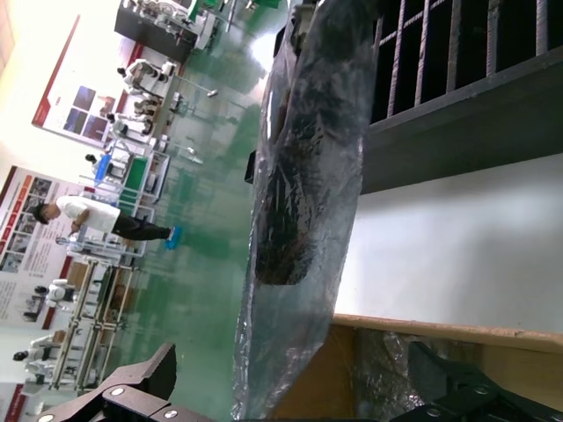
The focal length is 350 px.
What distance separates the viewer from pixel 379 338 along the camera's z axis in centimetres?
43.5

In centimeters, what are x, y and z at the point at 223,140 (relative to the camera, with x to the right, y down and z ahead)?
(-61.6, -77.3, 385.1)

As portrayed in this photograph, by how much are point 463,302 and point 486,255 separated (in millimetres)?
61

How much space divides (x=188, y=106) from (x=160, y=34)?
1354 millimetres

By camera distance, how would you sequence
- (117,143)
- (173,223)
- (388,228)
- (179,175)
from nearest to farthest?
(388,228) → (173,223) → (179,175) → (117,143)

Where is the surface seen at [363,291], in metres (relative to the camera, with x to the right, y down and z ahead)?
(0.129, 0.125, 0.526)

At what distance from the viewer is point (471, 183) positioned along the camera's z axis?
0.430 metres

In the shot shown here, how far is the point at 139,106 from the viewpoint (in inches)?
179.15

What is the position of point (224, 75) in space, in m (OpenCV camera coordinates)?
(-0.745, -1.841, 4.714)

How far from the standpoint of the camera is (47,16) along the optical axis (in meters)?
5.813

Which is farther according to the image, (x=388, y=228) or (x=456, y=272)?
(x=388, y=228)

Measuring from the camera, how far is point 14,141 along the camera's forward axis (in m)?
5.513

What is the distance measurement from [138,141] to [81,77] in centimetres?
160.8

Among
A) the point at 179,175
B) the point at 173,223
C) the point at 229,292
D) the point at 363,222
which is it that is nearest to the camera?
the point at 363,222

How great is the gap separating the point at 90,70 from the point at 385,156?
6.988 m

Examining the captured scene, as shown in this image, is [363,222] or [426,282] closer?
[426,282]

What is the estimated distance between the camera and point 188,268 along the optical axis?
3.578 metres

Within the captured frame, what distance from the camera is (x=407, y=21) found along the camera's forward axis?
429mm

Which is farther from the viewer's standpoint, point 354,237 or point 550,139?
point 354,237

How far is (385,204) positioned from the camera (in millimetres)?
543

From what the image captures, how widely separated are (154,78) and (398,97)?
455.1 cm

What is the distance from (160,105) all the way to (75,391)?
14.424ft

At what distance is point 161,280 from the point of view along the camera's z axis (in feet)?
14.208
